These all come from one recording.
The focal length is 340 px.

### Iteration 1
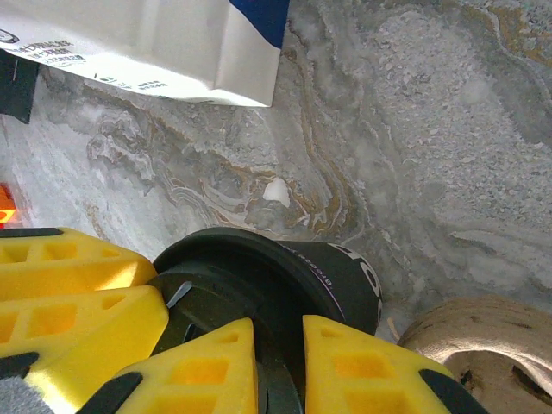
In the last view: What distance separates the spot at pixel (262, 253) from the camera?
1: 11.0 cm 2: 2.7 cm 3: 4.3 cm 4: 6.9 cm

1


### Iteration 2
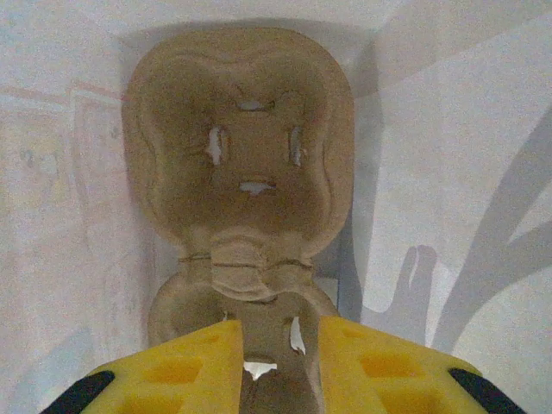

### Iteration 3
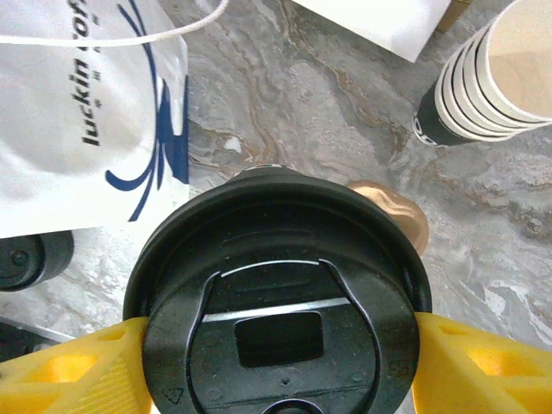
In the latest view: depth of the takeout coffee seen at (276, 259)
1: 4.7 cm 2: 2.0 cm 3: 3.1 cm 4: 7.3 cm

4

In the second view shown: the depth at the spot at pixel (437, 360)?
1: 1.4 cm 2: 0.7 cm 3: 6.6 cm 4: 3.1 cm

3


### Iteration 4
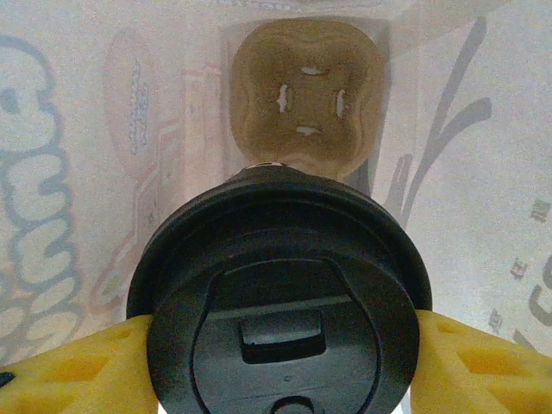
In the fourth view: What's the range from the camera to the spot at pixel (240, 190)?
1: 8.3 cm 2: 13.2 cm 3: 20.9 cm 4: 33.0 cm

1

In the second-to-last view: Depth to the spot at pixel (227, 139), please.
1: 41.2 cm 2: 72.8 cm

1


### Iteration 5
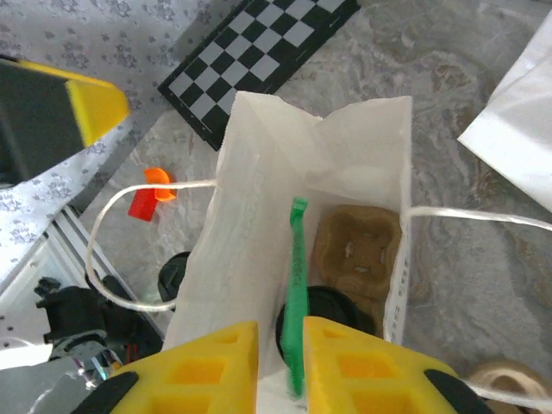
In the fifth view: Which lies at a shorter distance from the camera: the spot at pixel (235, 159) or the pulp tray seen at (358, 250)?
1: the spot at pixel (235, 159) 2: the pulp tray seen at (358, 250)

1

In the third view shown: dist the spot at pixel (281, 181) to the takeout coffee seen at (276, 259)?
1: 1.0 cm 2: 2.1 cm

2

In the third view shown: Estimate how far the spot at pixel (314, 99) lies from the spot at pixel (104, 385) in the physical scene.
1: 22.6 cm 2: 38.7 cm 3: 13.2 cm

2

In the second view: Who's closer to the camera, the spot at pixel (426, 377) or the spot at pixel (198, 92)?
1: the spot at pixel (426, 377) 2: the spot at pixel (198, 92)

1

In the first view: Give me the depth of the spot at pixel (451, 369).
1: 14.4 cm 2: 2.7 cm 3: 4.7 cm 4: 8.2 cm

1

